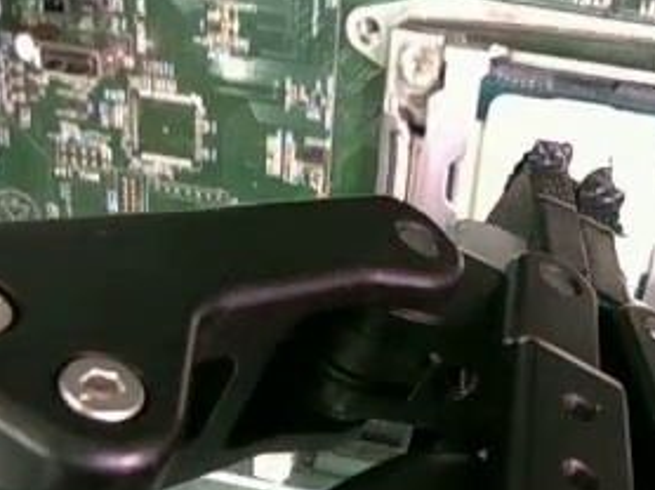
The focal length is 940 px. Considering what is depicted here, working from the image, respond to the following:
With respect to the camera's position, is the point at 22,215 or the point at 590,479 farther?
the point at 22,215

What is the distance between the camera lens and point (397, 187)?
0.683 feet

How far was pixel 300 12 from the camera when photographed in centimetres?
20.4

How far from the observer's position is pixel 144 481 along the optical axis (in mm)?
72

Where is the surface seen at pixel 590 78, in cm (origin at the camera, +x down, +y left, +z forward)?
(-3.4, -5.4, 18.7)

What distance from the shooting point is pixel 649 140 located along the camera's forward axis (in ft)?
0.61

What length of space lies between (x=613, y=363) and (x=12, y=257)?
6.9 cm

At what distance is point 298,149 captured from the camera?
217 millimetres

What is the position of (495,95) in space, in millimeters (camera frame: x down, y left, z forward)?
(-31, -35, 193)

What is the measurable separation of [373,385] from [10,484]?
0.153 ft

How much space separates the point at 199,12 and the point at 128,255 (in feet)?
0.43

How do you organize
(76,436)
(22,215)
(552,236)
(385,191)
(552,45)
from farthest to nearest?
(22,215) > (385,191) > (552,45) > (552,236) > (76,436)

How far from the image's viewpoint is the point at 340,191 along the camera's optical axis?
0.22 m

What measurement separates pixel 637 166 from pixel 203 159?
99 millimetres

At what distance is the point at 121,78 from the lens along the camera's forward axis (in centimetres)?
22.3

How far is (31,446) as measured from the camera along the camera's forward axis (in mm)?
69

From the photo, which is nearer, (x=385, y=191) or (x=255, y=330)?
(x=255, y=330)

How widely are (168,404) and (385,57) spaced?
0.14 meters

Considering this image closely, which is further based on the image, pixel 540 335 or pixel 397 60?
pixel 397 60

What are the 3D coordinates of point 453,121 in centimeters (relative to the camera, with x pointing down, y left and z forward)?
(-2.6, -2.7, 19.7)

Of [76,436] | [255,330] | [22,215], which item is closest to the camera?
[76,436]

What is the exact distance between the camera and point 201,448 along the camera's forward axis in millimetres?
96
